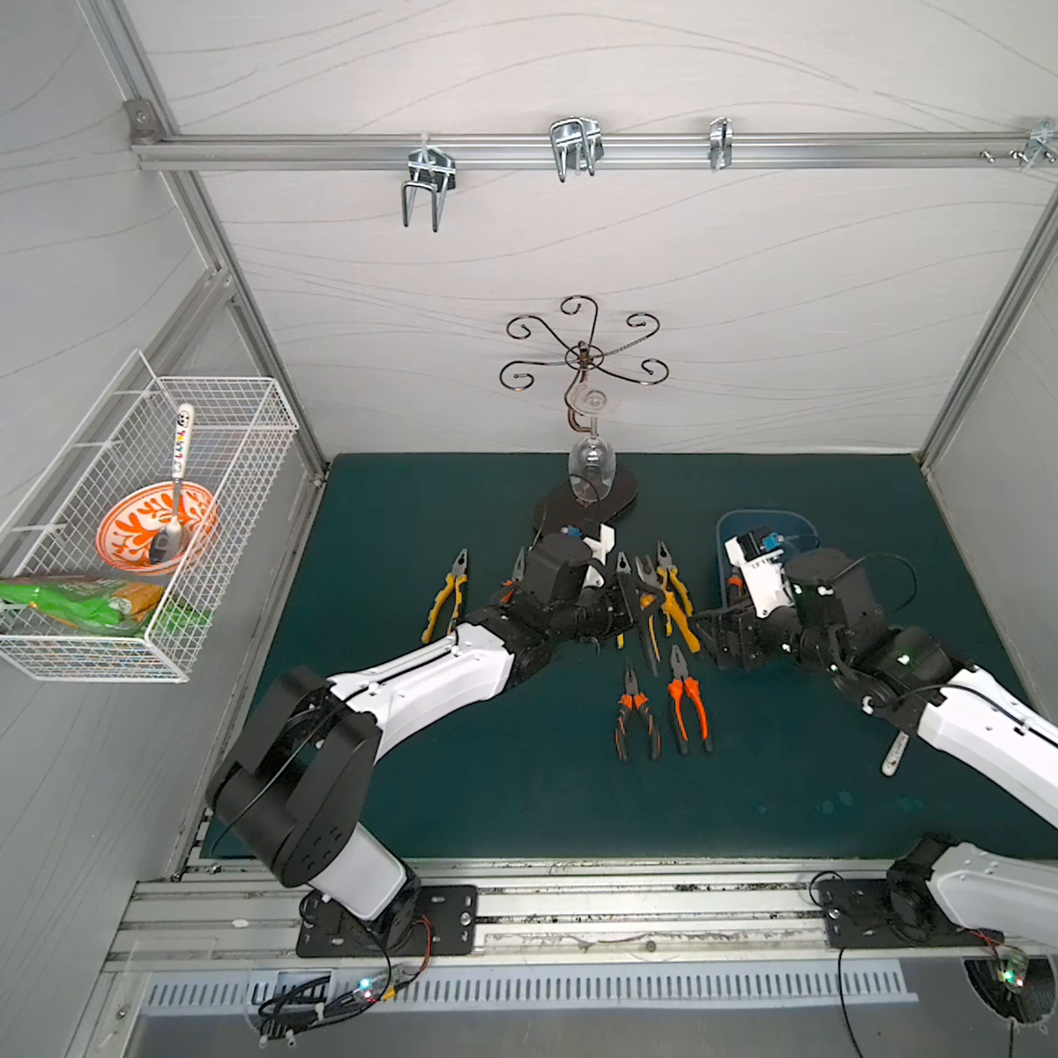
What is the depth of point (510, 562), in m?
1.070
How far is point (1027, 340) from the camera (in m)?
1.012
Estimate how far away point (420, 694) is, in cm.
51.6
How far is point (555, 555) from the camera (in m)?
0.677
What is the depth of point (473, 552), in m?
1.087
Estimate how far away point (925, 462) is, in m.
1.268
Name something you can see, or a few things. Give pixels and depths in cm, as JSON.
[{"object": "black orange long nose pliers", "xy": [634, 698], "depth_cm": 92.0}, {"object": "orange combination pliers", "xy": [681, 682], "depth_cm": 92.9}, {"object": "clear wine glass", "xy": [591, 467], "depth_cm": 98.2}, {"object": "dark oval stand base", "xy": [623, 488], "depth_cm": 116.6}]
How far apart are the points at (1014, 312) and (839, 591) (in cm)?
73.6
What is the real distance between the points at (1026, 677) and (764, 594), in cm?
61.6
